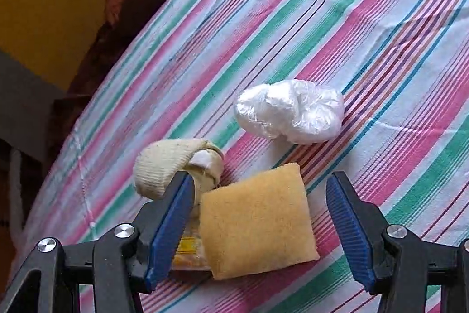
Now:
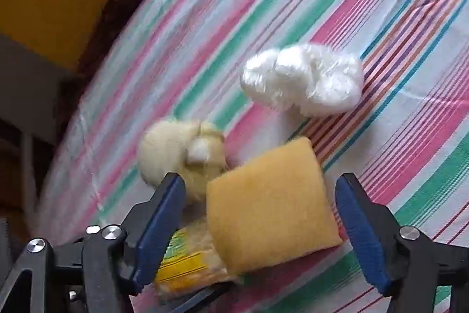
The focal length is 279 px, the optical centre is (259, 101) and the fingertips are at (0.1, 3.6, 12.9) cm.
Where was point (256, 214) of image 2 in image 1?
[247, 228]
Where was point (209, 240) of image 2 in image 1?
[201, 249]
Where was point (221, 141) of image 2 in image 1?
[219, 155]
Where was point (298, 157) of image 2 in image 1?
[286, 179]
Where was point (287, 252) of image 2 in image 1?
[275, 263]
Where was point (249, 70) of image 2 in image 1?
[242, 102]
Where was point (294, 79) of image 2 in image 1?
[282, 111]
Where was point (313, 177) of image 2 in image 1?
[300, 197]
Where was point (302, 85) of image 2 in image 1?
[289, 116]
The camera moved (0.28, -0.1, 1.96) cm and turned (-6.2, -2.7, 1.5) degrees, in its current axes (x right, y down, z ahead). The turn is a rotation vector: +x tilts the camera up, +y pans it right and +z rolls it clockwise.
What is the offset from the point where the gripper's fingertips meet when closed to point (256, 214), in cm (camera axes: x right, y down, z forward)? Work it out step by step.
In image 1: (247, 228)
Lens distortion: too large to triangulate
Estimated depth ~ 13.0 cm
Right of the camera ~ -0.1 cm
Down from the camera ~ 5.6 cm
From the fingertips = (right, down, depth) - fingertips = (-0.1, 5.6, 13.0) - (0.1, 3.6, 12.9) = (-0.2, 2.0, 0.1) cm
Between the fingers? no
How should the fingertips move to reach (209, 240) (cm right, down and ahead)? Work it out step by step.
In image 1: (201, 249)
Lens distortion: too large to triangulate
Estimated depth ~ 15.9 cm
Right of the camera ~ -3.1 cm
Down from the camera ~ 8.8 cm
From the fingertips = (right, down, depth) - fingertips = (-3.1, 8.8, 15.9) - (0.1, 3.6, 12.9) = (-3.2, 5.2, 3.0) cm
Between the fingers? no
